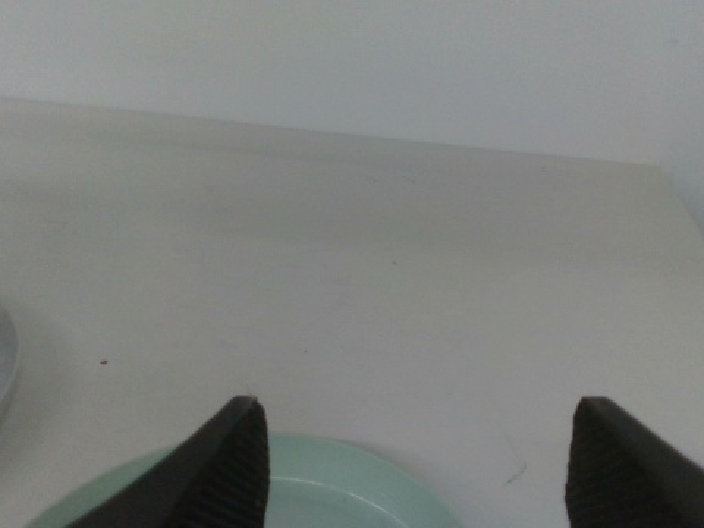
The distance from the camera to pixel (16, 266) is forty-three centimetres.
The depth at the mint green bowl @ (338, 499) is twenty-eight centimetres.
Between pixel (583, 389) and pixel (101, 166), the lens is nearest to pixel (583, 389).
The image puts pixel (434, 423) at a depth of thirty-three centimetres.
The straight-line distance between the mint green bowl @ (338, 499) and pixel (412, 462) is four centimetres.
